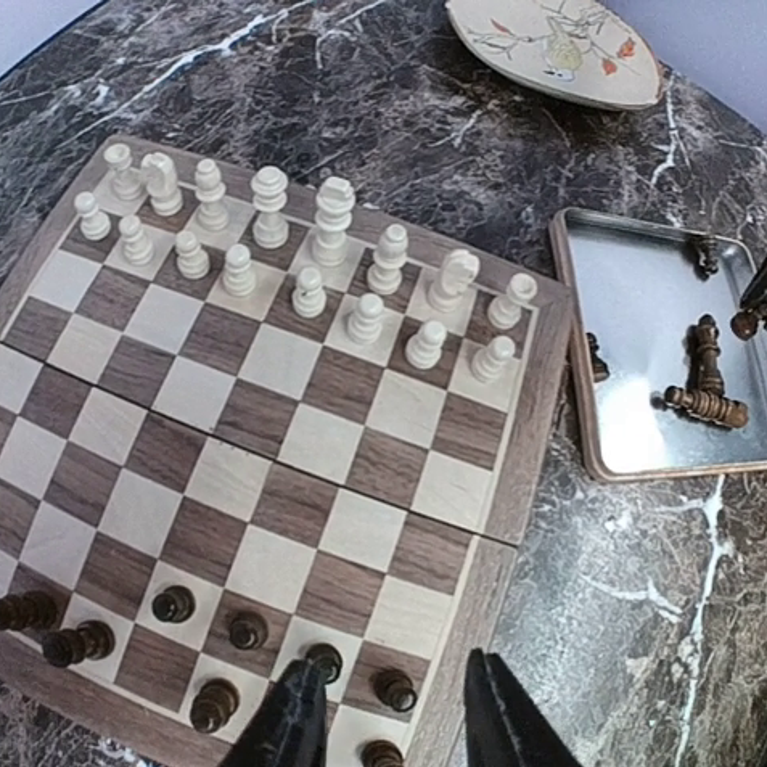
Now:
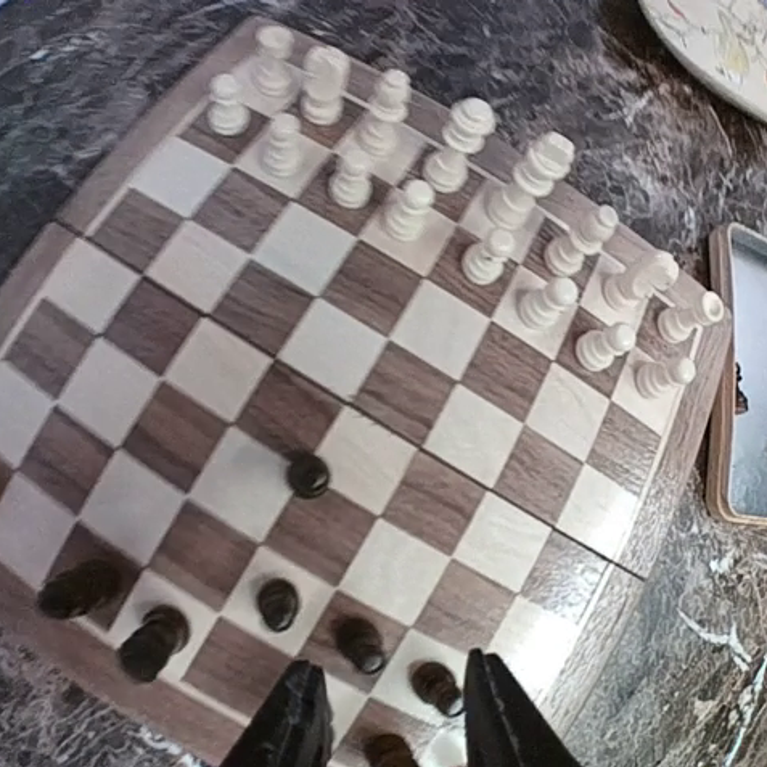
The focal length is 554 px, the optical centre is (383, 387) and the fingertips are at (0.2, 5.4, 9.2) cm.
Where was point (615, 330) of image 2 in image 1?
[423, 328]
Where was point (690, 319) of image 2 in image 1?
[510, 302]
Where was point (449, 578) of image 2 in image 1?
[319, 567]
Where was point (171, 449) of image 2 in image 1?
[81, 494]
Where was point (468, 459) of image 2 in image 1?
[318, 463]
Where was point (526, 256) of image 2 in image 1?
[350, 284]
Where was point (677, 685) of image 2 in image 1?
[599, 647]
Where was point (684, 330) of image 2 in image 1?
[510, 314]
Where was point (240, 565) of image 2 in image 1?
[144, 579]
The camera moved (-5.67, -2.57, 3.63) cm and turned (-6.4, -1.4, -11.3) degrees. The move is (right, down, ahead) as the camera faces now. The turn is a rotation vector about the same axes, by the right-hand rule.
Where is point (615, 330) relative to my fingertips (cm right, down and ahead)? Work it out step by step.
In image 1: (423, 328)
Lens distortion: too large to triangulate
Depth by eye ≈ 19.5 cm
Right of the camera ≈ 8.7 cm
Down from the camera ≈ -2.2 cm
From the fingertips = (right, down, depth) - fingertips = (8.7, -2.2, 19.5) - (0.2, 5.4, 9.2) = (8.5, -7.6, 10.3) cm
Would the fingertips close on that exact spot? no
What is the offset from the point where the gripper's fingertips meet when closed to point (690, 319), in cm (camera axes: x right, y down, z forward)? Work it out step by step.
In image 1: (510, 302)
Lens distortion: too large to triangulate
Depth by eye ≈ 21.3 cm
Right of the camera ≈ 13.3 cm
Down from the camera ≈ -3.0 cm
From the fingertips = (right, down, depth) - fingertips = (13.3, -3.0, 21.3) - (0.2, 5.4, 9.2) = (13.1, -8.4, 12.1) cm
Would the fingertips close on that exact spot? no
